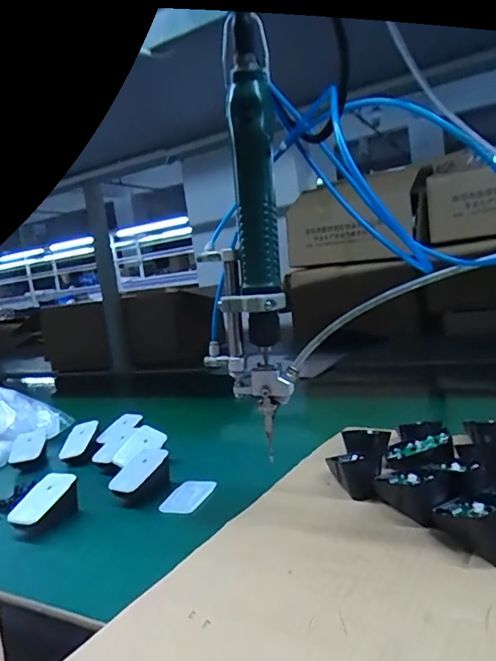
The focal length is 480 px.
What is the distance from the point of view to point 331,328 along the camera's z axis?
0.39m

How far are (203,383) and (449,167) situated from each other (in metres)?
1.17

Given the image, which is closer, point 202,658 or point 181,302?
point 202,658

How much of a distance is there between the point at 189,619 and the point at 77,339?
1235 mm

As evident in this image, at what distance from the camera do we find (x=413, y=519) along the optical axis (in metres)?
0.41

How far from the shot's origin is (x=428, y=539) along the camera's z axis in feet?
1.26

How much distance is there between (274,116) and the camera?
39.8 centimetres

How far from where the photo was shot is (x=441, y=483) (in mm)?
420

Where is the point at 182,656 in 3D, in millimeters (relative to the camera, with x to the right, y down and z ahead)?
(-41, 206, 300)

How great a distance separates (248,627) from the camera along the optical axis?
0.32 m

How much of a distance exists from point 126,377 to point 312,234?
849mm

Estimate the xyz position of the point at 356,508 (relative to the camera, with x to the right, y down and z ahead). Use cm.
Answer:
(10.2, 16.7, 44.7)

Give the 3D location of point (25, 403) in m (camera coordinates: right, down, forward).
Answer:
(-0.367, 0.121, 0.785)

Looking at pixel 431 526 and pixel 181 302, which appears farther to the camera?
pixel 181 302

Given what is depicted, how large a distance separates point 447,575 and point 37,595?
318 millimetres

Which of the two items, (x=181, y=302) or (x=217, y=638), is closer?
(x=217, y=638)

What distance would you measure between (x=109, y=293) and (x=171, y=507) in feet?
3.21

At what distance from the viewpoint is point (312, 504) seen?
0.47 meters

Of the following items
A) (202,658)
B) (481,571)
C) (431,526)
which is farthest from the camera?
(431,526)

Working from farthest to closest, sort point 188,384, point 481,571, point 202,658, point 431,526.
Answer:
point 188,384, point 431,526, point 481,571, point 202,658

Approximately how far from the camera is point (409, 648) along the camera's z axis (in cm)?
28.1

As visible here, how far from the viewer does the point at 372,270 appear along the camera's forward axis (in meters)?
1.60

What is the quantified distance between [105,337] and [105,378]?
4.88 inches
